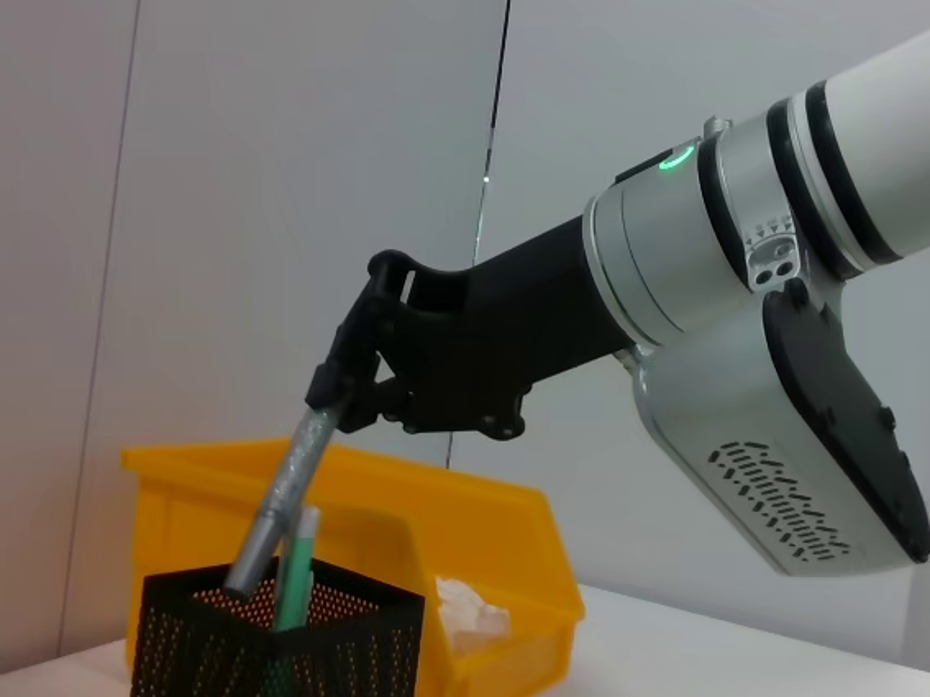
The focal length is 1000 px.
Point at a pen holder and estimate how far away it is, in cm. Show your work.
Location: (214, 668)
Edge pixels: (136, 647), (419, 647)
Apparent size = 419 - 136 = 283 px
Real size ≈ 9.6 cm
Depth = focal length × real size / apparent size = 1000 × 9.6 / 283 = 33.9 cm
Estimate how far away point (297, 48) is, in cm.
66.3
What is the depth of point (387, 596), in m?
0.37
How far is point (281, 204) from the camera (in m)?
0.67
